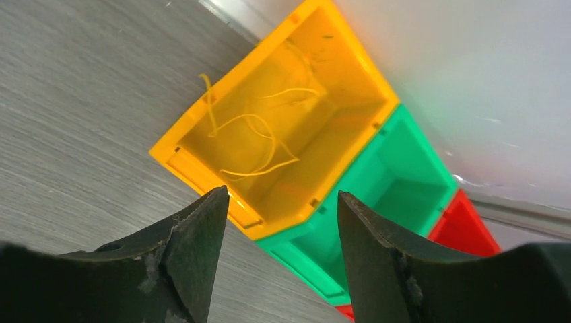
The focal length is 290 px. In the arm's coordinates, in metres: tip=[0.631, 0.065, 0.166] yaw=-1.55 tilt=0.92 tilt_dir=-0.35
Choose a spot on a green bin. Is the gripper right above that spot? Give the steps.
Green bin: at (404, 175)
Spot straight below the gripper: (221, 174)
Offset right in the picture: about 0.211 m
Offset up in the picture: about -0.006 m
Picture right, in the arm's axes = (cos(yaw), sin(yaw)) = (cos(-1.55), sin(-1.55)) = (0.021, -1.000)
Picture up, in the arm's axes = (-sin(yaw), cos(yaw)) = (1.000, 0.021)
Move = offset right * picture right + offset up * picture up = 0.211 * (0.021, -1.000) + (-0.006) * (1.000, 0.021) = (-0.002, -0.211) m
Goal = tip + move = (0.631, 0.065) + (-0.002, -0.211) = (0.629, -0.146) m
Length of the move = sqrt((-0.002)^2 + (-0.211)^2) = 0.211 m
Lined up (within 0.02 m)? 0.211 >= 0.02, so no
